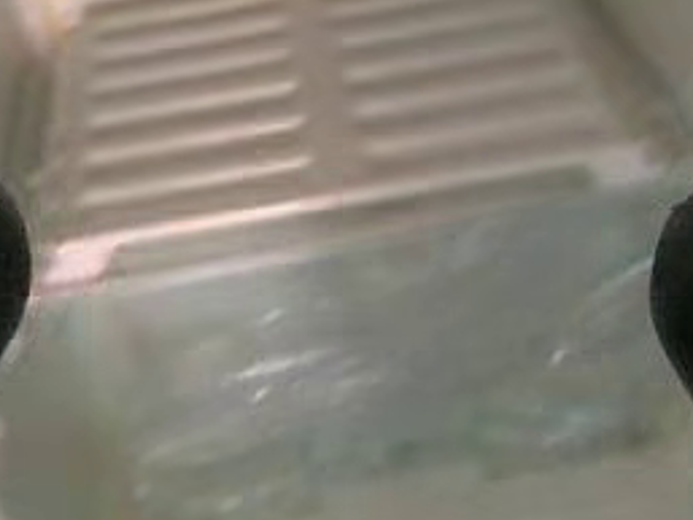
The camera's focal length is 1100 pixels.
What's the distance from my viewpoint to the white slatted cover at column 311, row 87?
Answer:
Around 59.3cm
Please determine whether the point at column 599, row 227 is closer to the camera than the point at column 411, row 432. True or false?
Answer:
True
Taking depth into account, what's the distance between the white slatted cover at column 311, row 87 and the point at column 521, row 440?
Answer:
Around 25.0cm
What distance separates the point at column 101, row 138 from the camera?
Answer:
Around 58.4cm
